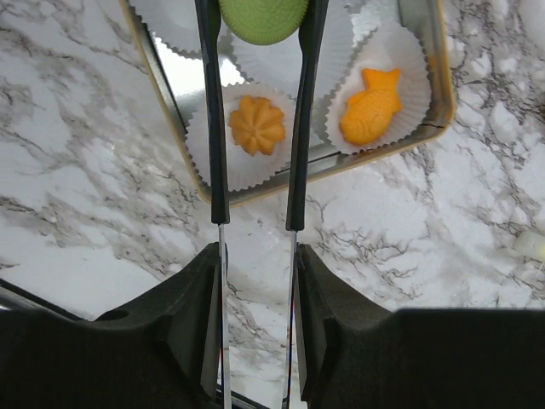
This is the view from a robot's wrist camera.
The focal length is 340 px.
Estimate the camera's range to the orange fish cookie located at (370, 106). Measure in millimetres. 250
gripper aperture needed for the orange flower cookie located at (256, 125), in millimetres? 39
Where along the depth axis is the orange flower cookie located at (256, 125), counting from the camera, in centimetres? 24.4
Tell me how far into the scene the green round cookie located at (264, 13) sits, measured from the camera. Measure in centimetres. 12.4
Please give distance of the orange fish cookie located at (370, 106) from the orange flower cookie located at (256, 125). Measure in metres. 0.087
